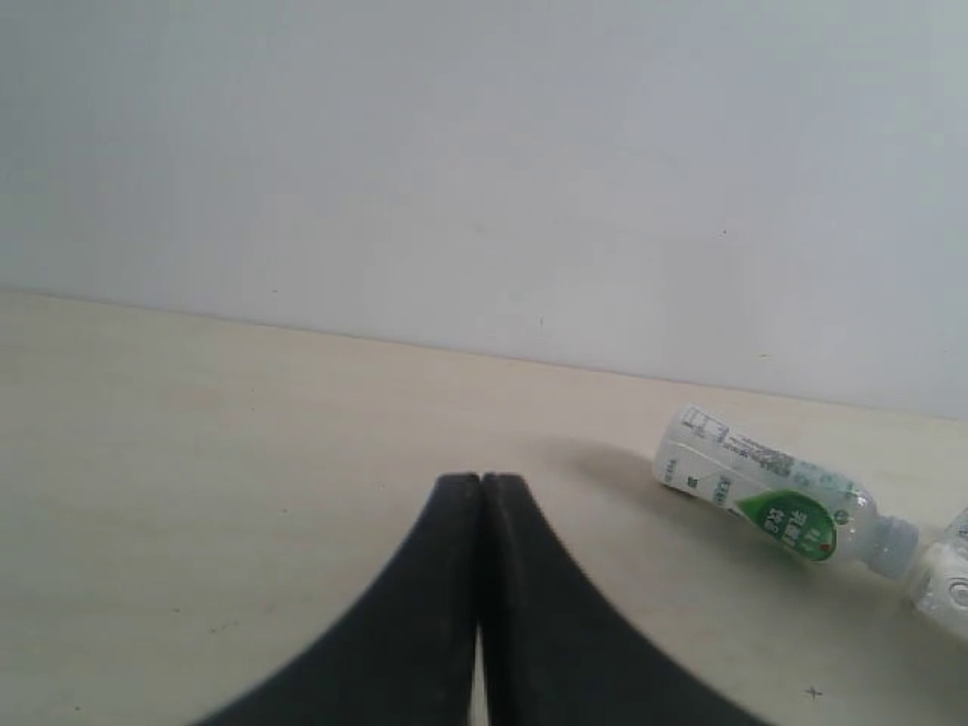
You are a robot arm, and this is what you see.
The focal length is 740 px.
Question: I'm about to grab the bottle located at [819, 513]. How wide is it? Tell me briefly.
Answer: Around 6 cm, I'd say.

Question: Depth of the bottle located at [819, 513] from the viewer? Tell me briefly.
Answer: Roughly 51 cm from the viewpoint.

